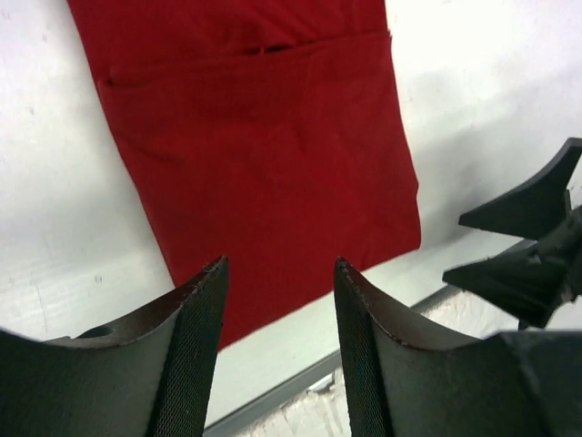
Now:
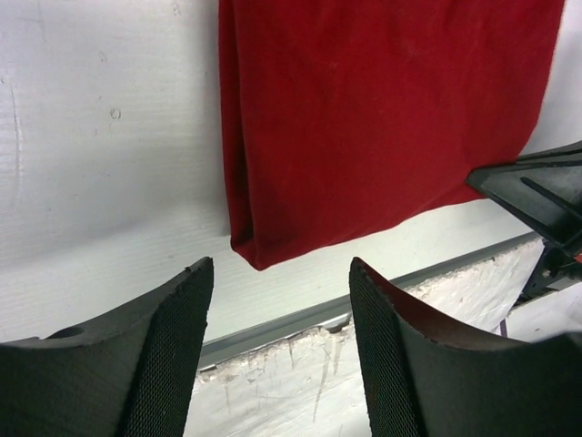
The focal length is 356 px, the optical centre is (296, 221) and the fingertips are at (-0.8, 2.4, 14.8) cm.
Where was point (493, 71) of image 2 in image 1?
[362, 160]
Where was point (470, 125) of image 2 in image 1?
[364, 200]
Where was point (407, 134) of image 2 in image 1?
[303, 228]
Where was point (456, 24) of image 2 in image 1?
[312, 145]
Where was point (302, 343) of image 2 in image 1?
[294, 409]
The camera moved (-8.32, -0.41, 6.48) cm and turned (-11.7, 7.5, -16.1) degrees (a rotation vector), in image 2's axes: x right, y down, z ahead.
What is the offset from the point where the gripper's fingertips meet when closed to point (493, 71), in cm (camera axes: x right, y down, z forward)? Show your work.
In image 1: (362, 160)
Lens distortion: small
Without the rotation = (362, 160) rotated by (11.7, -7.5, 16.1) degrees = (342, 100)
Parallax in x = 342 - 493 = -151 px
Pixels from centre = 342 - 296 = 46 px
Depth = (focal length × move right - pixels from centre × move ahead) / parallax = (356 × (-8.32) - 46 × 6.48) / (-151) = (-2961.92 - 298.08) / (-151) = -3260 / (-151) = 21.6 cm
Right of the camera ≈ 12.1 cm
Down from the camera ≈ -9.2 cm
Offset = (right, down, depth) - fingertips = (12.1, -9.2, 21.6) - (-0.8, 2.4, 14.8) = (12.9, -11.6, 6.8) cm
Between the fingers? no
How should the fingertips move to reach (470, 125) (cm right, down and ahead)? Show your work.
In image 1: (364, 200)
Lens distortion: small
Without the rotation = (364, 200) rotated by (11.7, -7.5, 16.1) degrees = (332, 141)
Parallax in x = 332 - 470 = -138 px
Pixels from centre = 332 - 296 = 36 px
Depth = (focal length × move right - pixels from centre × move ahead) / parallax = (356 × (-8.32) - 36 × 6.48) / (-138) = (-2961.92 - 233.28) / (-138) = -3195.2 / (-138) = 23.2 cm
Right of the camera = (x - centre x) × depth / focal length = (470 - 296) × 23.2 / 356 = 11.3 cm
Down from the camera = (y - centre y) × depth / focal length = (125 - 221) × 23.2 / 356 = -6.3 cm
Offset = (right, down, depth) - fingertips = (11.3, -6.3, 23.2) - (-0.8, 2.4, 14.8) = (12.1, -8.7, 8.4) cm
Between the fingers? no
